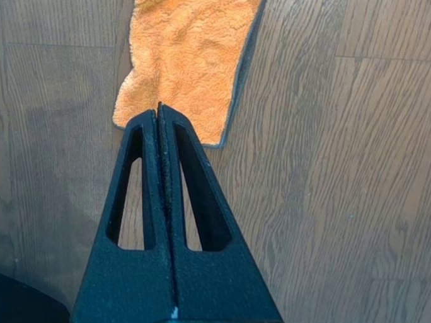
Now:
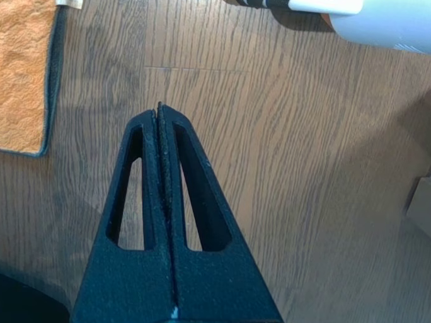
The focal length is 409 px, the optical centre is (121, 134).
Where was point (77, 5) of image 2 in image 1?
out of view
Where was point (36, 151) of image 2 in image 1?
[216, 142]
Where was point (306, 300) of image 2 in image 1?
out of view
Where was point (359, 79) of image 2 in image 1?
out of view
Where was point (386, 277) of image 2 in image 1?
out of view
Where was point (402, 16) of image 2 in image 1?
out of view
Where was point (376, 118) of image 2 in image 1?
out of view
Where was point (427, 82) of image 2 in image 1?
out of view
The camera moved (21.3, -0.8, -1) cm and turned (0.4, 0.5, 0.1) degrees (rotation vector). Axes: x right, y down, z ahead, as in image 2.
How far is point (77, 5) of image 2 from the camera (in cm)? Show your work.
Same point in image 1: out of view, so can't triangulate
Depth ≈ 44.6 cm
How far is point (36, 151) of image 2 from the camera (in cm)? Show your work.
Same point in image 1: (216, 142)
Lens distortion: small
Without the rotation = (216, 142) rotated by (-0.4, -0.5, -0.1) degrees = (212, 145)
Parallax in x = 212 - 36 = 176 px
Pixels from centre = 212 - 121 = 91 px
Depth = (focal length × move right - pixels from centre × move ahead) / parallax = (409 × 21.3 - 91 × (-1)) / 176 = (8711.7 - (-91)) / 176 = 8802.7 / 176 = 50.0 cm
